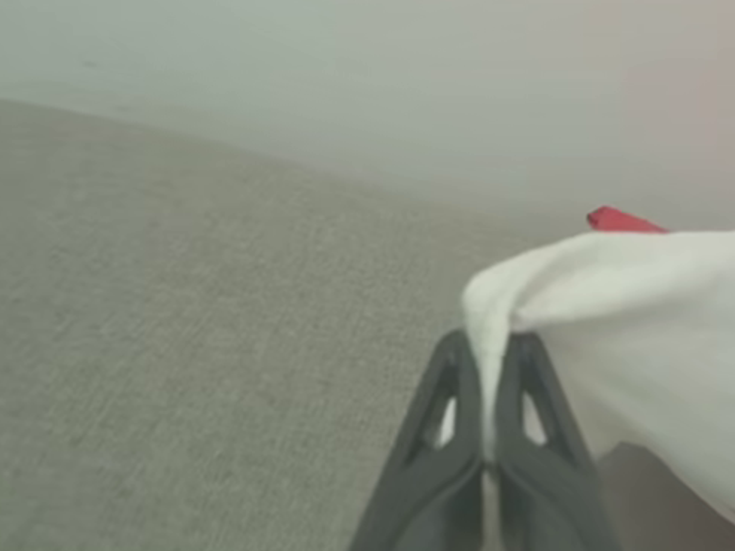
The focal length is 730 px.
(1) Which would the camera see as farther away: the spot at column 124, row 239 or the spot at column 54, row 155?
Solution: The spot at column 54, row 155.
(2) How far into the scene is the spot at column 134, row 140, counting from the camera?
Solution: About 40cm.
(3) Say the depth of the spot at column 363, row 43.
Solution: About 52cm.
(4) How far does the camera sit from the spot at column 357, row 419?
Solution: About 25cm.
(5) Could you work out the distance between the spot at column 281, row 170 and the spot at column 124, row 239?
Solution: About 10cm.
